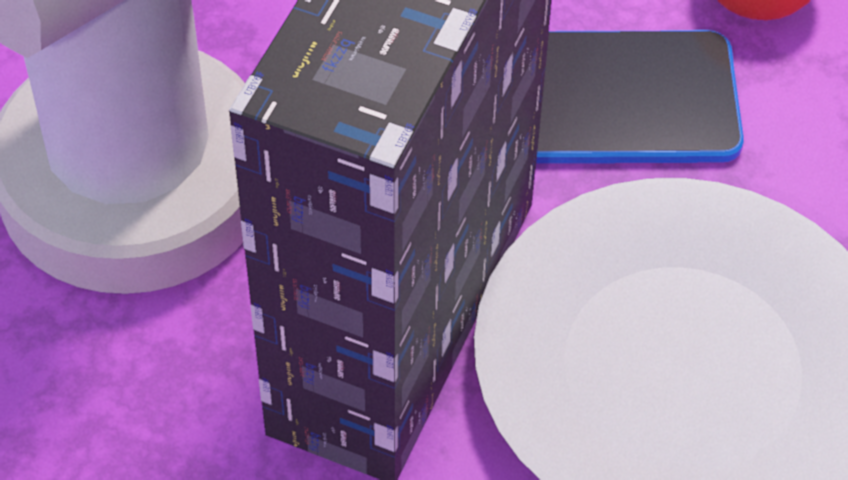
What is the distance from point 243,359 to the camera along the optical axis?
0.84m

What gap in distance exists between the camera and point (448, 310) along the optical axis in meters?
0.79

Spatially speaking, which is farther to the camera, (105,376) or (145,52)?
(105,376)

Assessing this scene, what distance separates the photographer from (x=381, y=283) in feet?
2.25

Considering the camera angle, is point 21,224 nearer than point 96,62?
No

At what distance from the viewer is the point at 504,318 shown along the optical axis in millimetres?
836

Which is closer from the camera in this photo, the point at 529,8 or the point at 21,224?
the point at 529,8

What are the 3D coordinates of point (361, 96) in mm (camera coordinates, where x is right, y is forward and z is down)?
(-21, 643, -47)

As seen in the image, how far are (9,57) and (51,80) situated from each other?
0.16 metres

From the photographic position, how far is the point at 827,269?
2.796ft

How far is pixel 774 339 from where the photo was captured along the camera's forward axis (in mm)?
844

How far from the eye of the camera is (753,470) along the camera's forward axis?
2.636 feet

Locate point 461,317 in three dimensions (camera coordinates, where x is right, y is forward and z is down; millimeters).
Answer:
(16, 818, 33)

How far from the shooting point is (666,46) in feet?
3.06

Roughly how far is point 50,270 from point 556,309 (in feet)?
0.73

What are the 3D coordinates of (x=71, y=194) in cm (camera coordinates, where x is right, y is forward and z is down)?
(-15.3, 84.6, -2.0)

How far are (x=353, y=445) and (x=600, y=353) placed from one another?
0.12m

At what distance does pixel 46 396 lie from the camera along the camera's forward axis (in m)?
0.83

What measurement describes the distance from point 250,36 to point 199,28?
26mm

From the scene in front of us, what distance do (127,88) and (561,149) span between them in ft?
0.71

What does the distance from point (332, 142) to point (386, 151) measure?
0.02 metres
